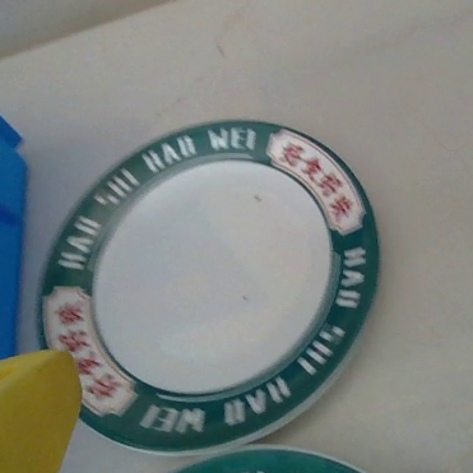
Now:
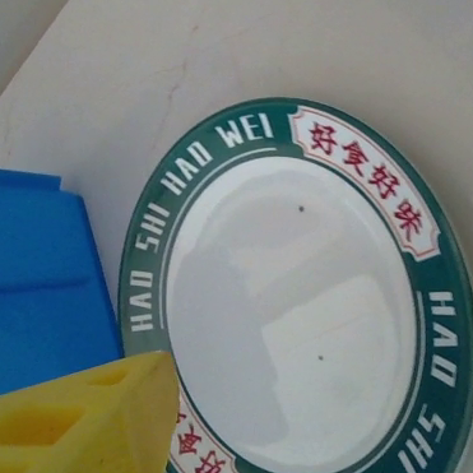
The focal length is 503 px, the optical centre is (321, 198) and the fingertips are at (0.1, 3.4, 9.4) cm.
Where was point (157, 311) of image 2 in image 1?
[93, 255]
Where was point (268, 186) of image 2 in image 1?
[234, 180]
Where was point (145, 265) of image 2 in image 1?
[97, 217]
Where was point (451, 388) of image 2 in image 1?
[354, 309]
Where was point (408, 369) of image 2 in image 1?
[315, 305]
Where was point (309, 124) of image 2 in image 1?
[284, 143]
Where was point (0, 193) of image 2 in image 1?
out of view
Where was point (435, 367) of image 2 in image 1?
[340, 298]
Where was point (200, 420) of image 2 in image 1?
[103, 350]
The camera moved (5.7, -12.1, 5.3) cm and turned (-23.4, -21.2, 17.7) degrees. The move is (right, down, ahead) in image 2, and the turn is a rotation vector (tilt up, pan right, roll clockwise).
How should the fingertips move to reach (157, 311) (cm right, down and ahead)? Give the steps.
Match in image 1: (93, 255)
Lens distortion: small
Without the rotation = (93, 255) rotated by (23.4, 21.2, -17.7) degrees = (285, 86)
Shift in y = 86 − 311 = -225 px
Pixels from centre = 86 − 198 = -112 px
Depth = (focal length × move down − pixels from centre × move ahead) / shift = (503 × (-12.1) − (-112) × 5.3) / (-225) = (-6086.3 − (-593.6)) / (-225) = -5492.7 / (-225) = 24.4 cm
Right of the camera = (x − centre x) × depth / focal length = (157 − 321) × 24.4 / 503 = -8.0 cm
Down from the camera = (y − centre y) × depth / focal length = (311 − 198) × 24.4 / 503 = 5.5 cm
Offset = (right, down, depth) − fingertips = (-8.0, 5.5, 24.4) − (0.1, 3.4, 9.4) = (-8.1, 2.1, 15.0) cm
Between the fingers? no
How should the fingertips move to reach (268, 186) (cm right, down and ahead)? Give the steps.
Match in image 1: (234, 180)
Lens distortion: small
Without the rotation = (234, 180) rotated by (23.4, 21.2, -17.7) degrees = (386, -40)
Shift in y = -40 − 186 = -226 px
Pixels from centre = -40 − 198 = -238 px
Depth = (focal length × move down − pixels from centre × move ahead) / shift = (503 × (-12.1) − (-238) × 5.3) / (-226) = (-6086.3 − (-1261.4)) / (-226) = -4824.9 / (-226) = 21.3 cm
Right of the camera = (x − centre x) × depth / focal length = (268 − 321) × 21.3 / 503 = -2.2 cm
Down from the camera = (y − centre y) × depth / focal length = (186 − 198) × 21.3 / 503 = -0.5 cm
Offset = (right, down, depth) − fingertips = (-2.2, -0.5, 21.3) − (0.1, 3.4, 9.4) = (-2.3, -3.9, 11.9) cm
Between the fingers? no
